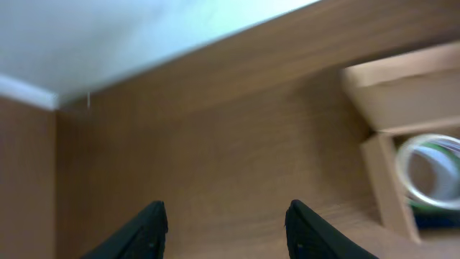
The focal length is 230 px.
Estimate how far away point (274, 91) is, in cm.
45.8
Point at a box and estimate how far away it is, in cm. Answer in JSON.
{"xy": [403, 86], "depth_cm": 38.1}
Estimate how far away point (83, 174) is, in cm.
54.2
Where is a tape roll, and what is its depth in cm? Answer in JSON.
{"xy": [425, 144], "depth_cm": 31.4}
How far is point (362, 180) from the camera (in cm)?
37.9
